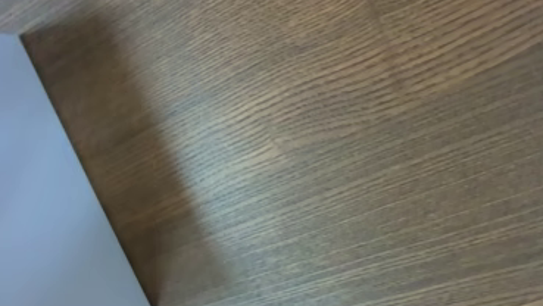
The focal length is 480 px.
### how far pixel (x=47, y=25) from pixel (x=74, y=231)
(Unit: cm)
12.2 cm

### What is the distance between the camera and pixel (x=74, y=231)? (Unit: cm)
28.2 cm

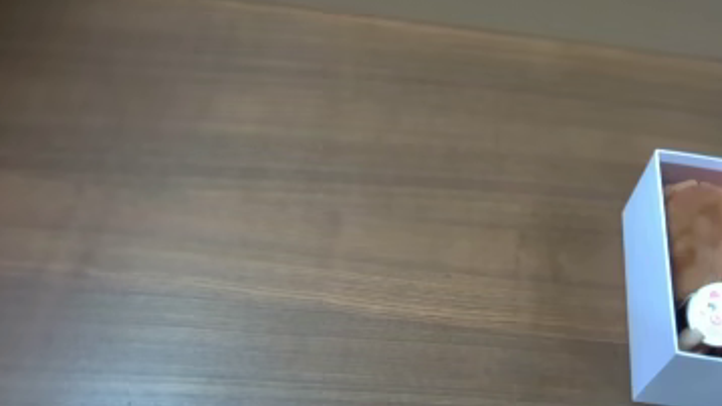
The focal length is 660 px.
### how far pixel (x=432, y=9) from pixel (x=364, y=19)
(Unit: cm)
7.9 cm

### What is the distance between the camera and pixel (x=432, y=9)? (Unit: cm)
75.4 cm

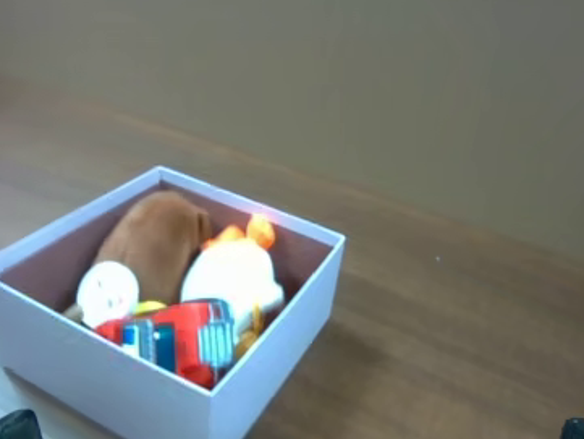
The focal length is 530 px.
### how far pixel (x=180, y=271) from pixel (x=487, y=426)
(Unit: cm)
26.7 cm

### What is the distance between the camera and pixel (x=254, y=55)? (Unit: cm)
67.5 cm

